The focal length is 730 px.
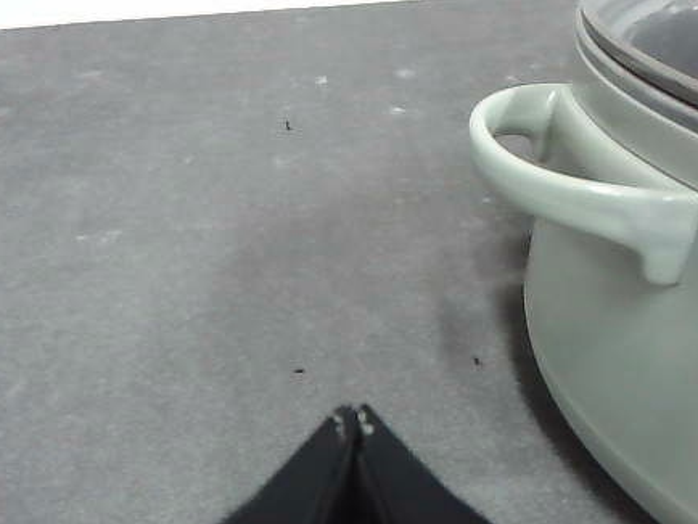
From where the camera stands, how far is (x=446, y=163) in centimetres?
44.8

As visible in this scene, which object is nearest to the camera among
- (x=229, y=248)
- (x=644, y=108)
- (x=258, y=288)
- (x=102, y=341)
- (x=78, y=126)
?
(x=644, y=108)

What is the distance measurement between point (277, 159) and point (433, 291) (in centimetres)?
16.8

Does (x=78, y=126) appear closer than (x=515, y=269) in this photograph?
No

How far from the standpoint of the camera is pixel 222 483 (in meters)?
0.255

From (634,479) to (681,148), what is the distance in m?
0.104

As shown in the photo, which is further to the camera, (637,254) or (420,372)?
(420,372)

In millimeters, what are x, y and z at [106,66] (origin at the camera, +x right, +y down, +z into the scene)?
(-203, -164, 621)

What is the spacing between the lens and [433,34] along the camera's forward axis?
64.8 cm

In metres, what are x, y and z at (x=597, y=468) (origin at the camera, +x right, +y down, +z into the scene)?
(0.086, 0.072, 0.252)

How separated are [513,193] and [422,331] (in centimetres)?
14.8

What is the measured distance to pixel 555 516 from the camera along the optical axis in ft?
0.777

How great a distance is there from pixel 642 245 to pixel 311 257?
21.4cm

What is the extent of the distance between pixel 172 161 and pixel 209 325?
0.174 m

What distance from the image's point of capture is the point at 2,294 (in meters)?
0.355

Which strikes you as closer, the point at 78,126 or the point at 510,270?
the point at 510,270

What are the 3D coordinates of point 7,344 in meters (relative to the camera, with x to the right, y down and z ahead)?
(-0.150, 0.037, 0.323)

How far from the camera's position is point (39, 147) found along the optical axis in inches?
19.49

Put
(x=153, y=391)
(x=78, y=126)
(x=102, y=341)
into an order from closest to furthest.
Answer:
(x=153, y=391)
(x=102, y=341)
(x=78, y=126)

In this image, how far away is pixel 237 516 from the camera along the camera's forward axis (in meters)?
0.090

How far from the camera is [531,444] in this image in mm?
263

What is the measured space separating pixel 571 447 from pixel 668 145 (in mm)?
129

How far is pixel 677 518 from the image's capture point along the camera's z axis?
0.205 m
